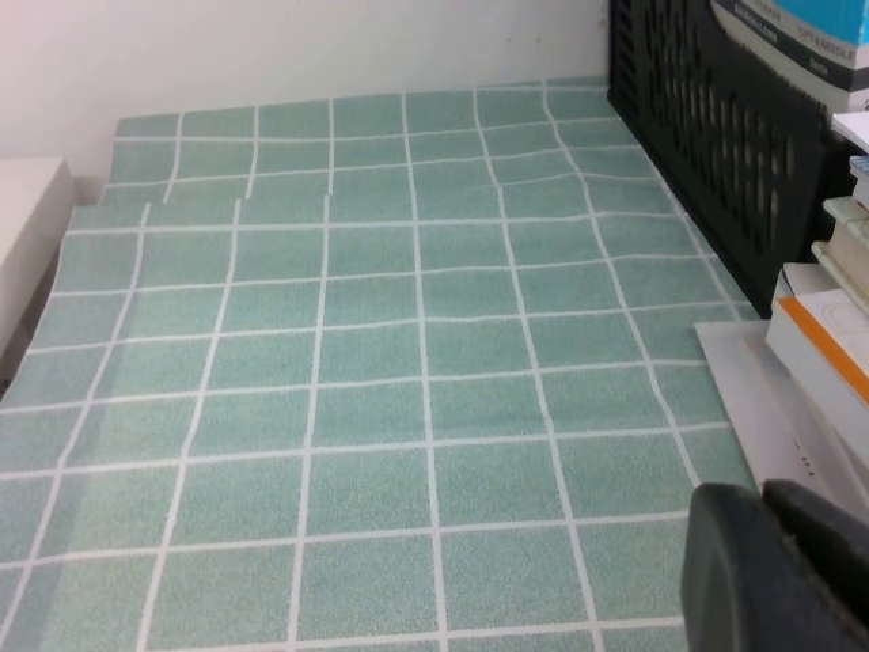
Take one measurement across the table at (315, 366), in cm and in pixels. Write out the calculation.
True span ≈ 30.3 cm
Edges: (22, 369), (698, 363)
Apparent span = sqrt((698 - 22)^2 + (369 - 363)^2) = 676 px
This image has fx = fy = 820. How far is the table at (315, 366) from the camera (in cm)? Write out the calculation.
Distance = focal length * true span / apparent span = 820 * 30.3 / 676 = 36.8 cm
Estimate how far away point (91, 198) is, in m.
0.594
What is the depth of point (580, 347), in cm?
37.7
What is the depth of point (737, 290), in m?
0.405
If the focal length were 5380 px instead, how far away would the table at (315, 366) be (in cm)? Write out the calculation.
Distance = focal length * true span / apparent span = 5380 * 30.3 / 676 = 241.1 cm
